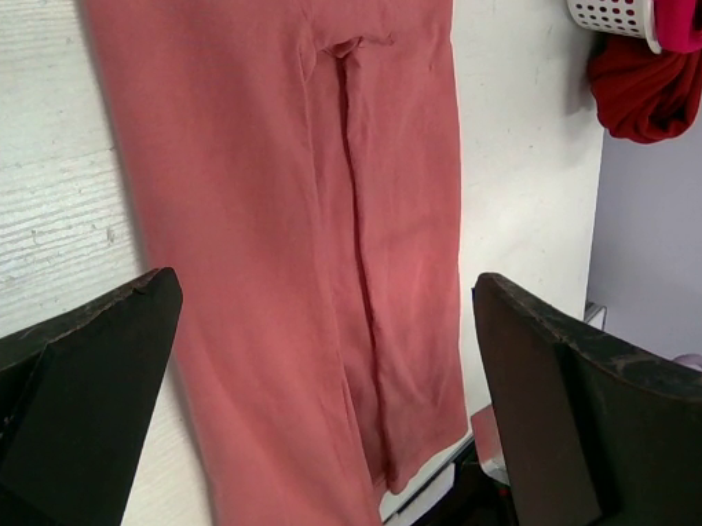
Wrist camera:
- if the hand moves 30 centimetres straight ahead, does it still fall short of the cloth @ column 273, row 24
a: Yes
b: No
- b: No
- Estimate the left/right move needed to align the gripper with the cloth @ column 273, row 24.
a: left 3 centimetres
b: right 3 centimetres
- a: left 3 centimetres
